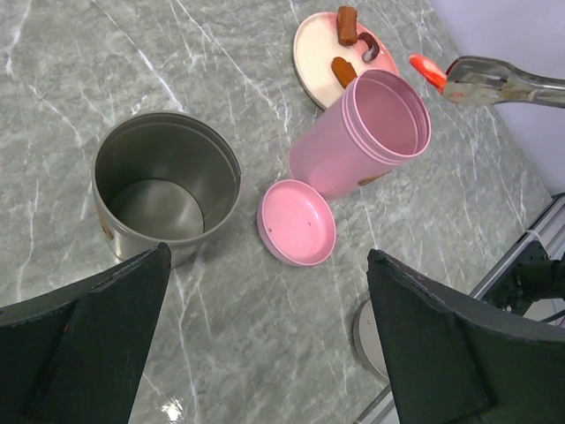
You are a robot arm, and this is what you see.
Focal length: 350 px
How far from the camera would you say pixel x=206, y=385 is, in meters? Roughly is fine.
0.36 meters.
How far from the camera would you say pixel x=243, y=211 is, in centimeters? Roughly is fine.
43 centimeters.
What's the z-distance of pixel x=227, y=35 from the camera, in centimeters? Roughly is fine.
50 centimeters.
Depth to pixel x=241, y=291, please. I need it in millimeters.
406 millimeters.
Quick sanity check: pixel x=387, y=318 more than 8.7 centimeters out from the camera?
Yes.
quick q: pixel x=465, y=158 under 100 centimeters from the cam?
Yes.
